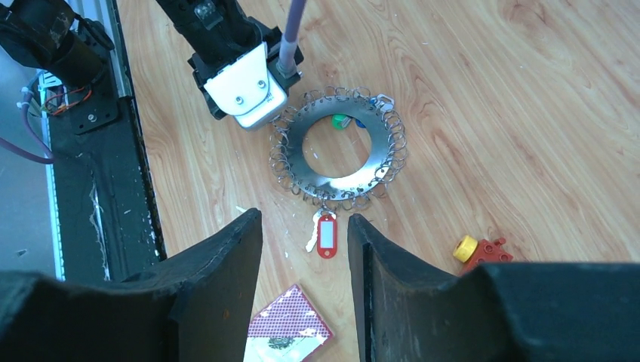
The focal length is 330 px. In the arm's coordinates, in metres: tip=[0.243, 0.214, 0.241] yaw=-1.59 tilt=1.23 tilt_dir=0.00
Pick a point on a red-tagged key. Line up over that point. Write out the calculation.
Red-tagged key: at (327, 224)
Going straight down, the gripper lands at: (329, 266)
Gap right in the image ≈ 0.000 m
Gap up in the image ≈ 0.046 m
Image right, in the arm's axes = (cos(yaw), sin(yaw)) = (cos(-1.59), sin(-1.59)) = (-0.019, -1.000)
Image up, in the arm's axes = (-sin(yaw), cos(yaw)) = (1.000, -0.019)
Move = gap right · image right + gap up · image up = 0.000 · (-0.019, -1.000) + 0.046 · (1.000, -0.019) = (0.046, -0.001) m
Target = tip + move = (0.243, 0.214) + (0.046, -0.001) = (0.289, 0.213) m
Distance to move = √(0.046² + (-0.001)²) = 0.046 m
Lined up to begin with (within 0.02 m)? 0.046 ≥ 0.02, so no
